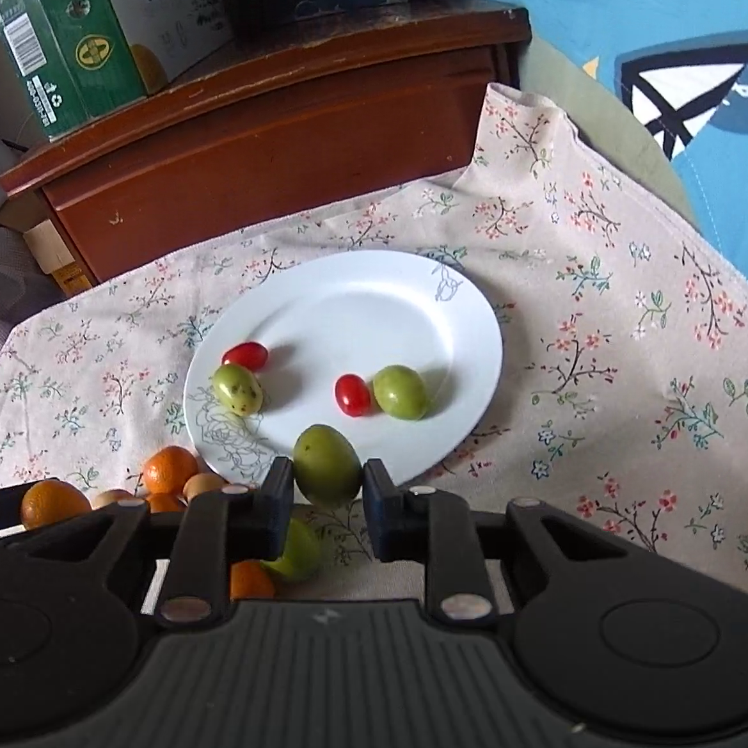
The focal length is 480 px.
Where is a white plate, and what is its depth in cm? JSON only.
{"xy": [361, 312], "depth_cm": 33.4}
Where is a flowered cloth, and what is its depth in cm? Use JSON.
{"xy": [660, 402], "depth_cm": 22.1}
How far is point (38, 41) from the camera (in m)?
0.277
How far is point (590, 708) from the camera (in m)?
0.035
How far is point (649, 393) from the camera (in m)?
0.228
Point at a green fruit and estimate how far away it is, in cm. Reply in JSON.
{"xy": [326, 462], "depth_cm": 13.7}
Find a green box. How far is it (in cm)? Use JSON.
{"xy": [55, 20], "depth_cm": 26.6}
